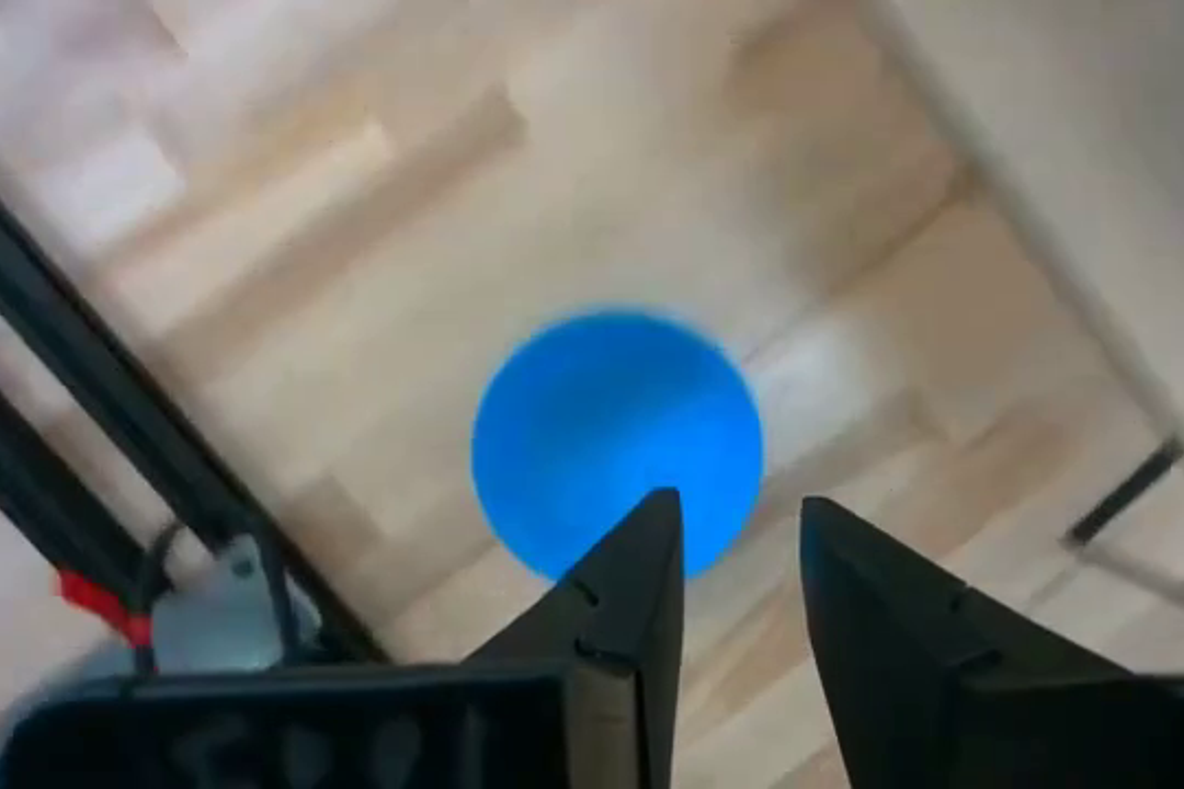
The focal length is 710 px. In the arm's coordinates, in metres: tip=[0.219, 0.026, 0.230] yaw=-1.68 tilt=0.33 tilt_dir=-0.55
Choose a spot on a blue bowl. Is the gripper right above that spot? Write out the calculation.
Blue bowl: at (619, 413)
Going straight down, the gripper lands at: (638, 420)
Error right in the picture ≈ -0.009 m
Error up in the picture ≈ 0.003 m
Picture right, in the arm's axes = (cos(yaw), sin(yaw)) = (cos(-1.68), sin(-1.68)) = (-0.109, -0.994)
Picture up, in the arm's axes = (-sin(yaw), cos(yaw)) = (0.994, -0.109)
Move = error right × picture right + error up × picture up = -0.009 × (-0.109, -0.994) + 0.003 × (0.994, -0.109) = (0.004, 0.009) m
Goal = tip + move = (0.219, 0.026) + (0.004, 0.009) = (0.223, 0.035) m
Distance to move = √(0.004² + 0.009²) = 0.010 m
Lined up (within 0.02 m)? 0.010 < 0.02, so yes
